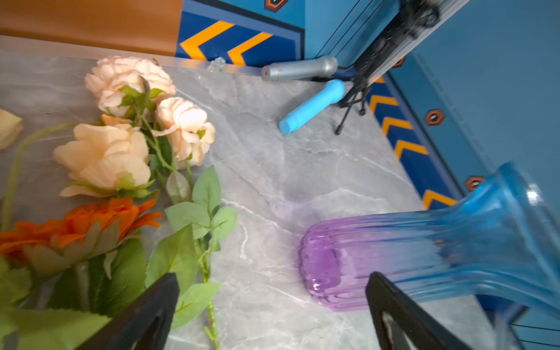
1. Rejecting the object shown lower in the frame, which of the large green leaf @ (207,191) or the vase @ (483,246) would be chosen? Format: JSON
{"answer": "the large green leaf"}
2. If I poke the left side of the large green leaf @ (207,191), as seen in the image, does it move closer to the orange flower @ (59,236)? Format: JSON
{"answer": "no"}
3. To get the large green leaf @ (207,191) sharp after focusing on the orange flower @ (59,236), would the focus have to move farther out? Format: JSON
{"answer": "yes"}
4. If this photo is mirrored horizontally, which side of the orange flower @ (59,236) will the vase @ (483,246) be on, left or right? Format: JSON
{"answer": "left"}
5. From the camera's view, does putting your hand on the left side of the vase @ (483,246) and pushing move the vase @ (483,246) toward the large green leaf @ (207,191)? Format: JSON
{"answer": "no"}
6. If the camera moved only as far as the large green leaf @ (207,191) is away, would it still fall short of the orange flower @ (59,236)? Format: JSON
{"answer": "no"}
